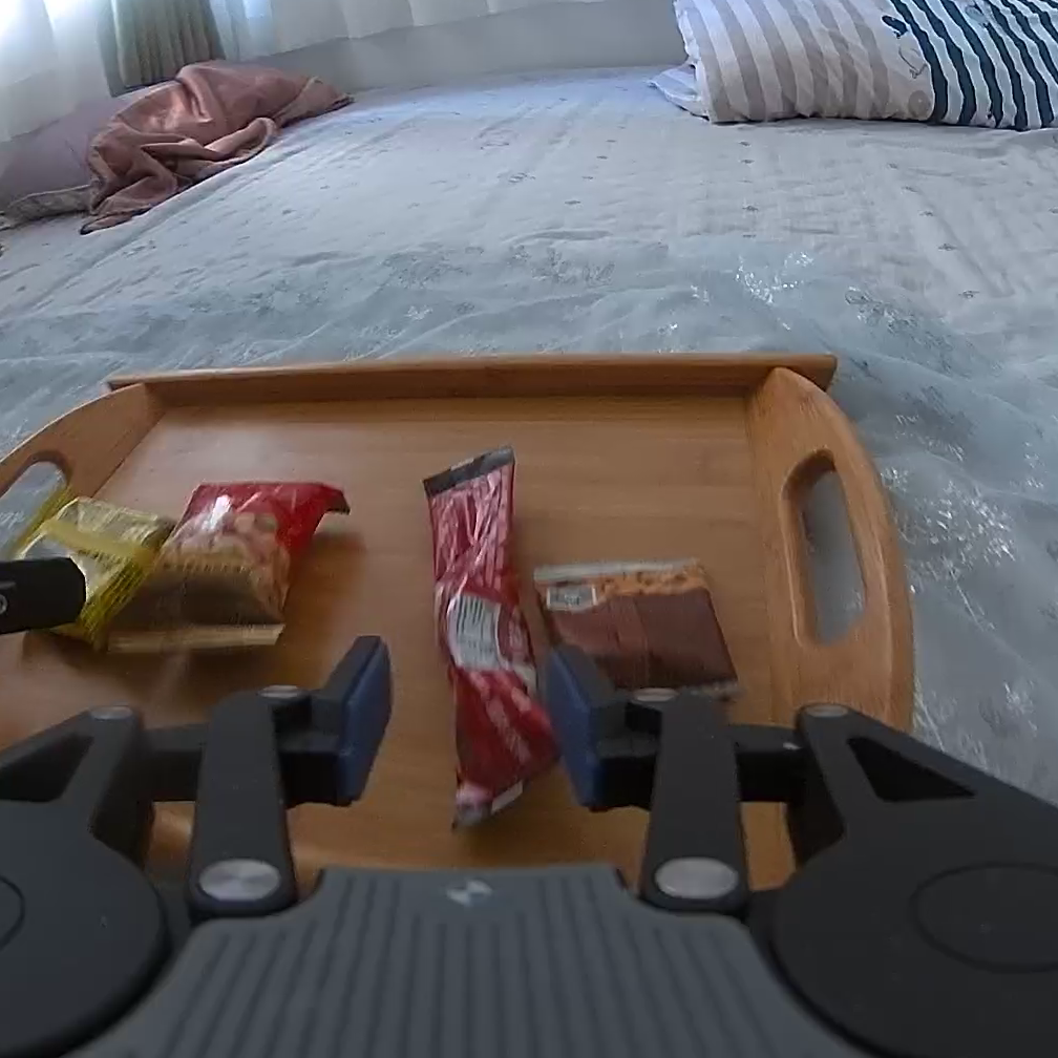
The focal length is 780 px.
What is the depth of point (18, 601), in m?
0.178
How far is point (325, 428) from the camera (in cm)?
35.6
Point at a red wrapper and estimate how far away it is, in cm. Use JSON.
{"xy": [507, 743], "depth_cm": 18.4}
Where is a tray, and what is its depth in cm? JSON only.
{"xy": [676, 455], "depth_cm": 30.0}
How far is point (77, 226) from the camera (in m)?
0.963
